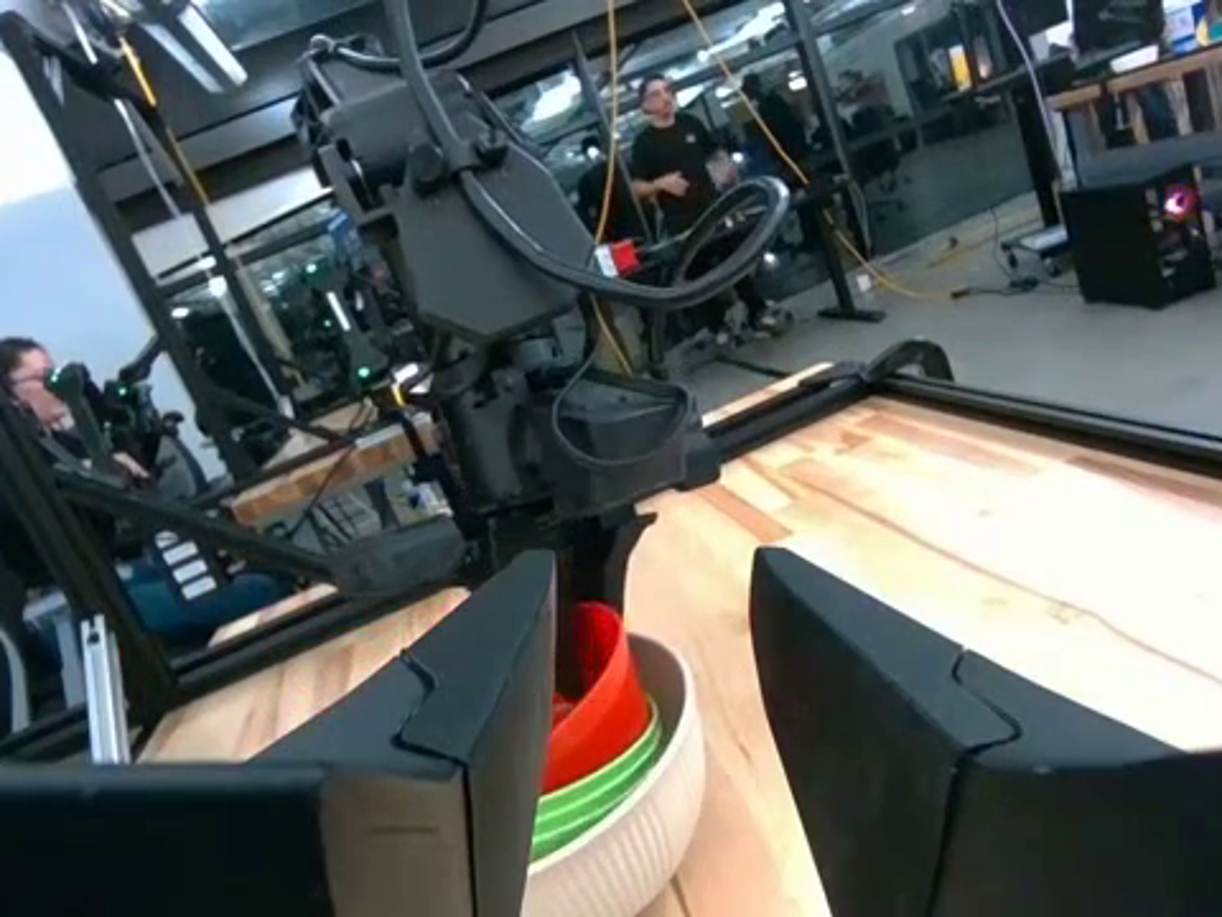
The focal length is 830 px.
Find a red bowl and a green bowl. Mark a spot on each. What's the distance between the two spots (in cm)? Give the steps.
Red bowl: pixel (596, 734), depth ≈ 30.6 cm
Green bowl: pixel (579, 803), depth ≈ 30.0 cm
Offset in the image plane ≈ 2.4 cm
Depth offset = 30.6 - 30.0 = 0.6 cm
Distance = sqrt(offset in the image plane^2 + depth offset^2) = sqrt(2.4^2 + 0.6^2) = 2.5 cm
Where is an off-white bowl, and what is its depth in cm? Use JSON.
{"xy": [602, 877], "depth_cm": 29.1}
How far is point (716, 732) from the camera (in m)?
0.419
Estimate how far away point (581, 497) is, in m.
0.319
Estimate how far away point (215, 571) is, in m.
1.736
